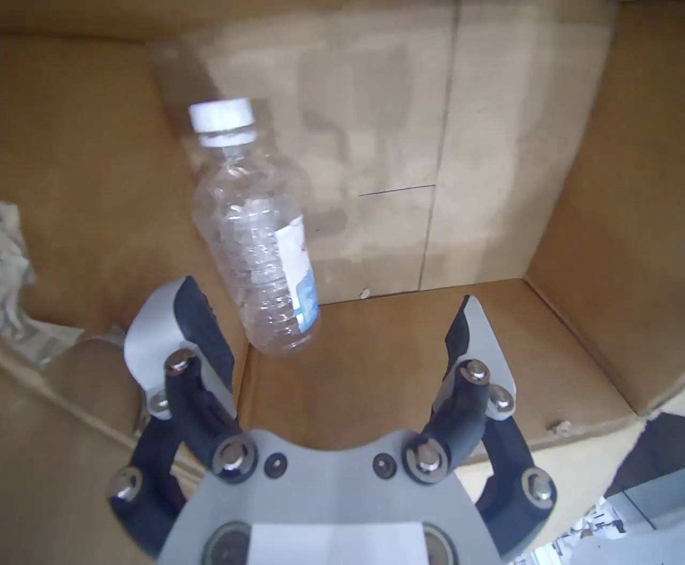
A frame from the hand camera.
Depth-wise, pixel (602, 430) exceeds pixel (164, 354) by 2.5 inches.
Pixel (393, 200) lies at roughly 8.1 inches from the camera.
Pixel (237, 77) is at a depth of 6.0 inches.
The scene depth at pixel (170, 143) is 6.4 inches.
The camera is separated from pixel (596, 84) by 6.4 inches.
Pixel (602, 430) and pixel (237, 77) are 12.6 inches apart.
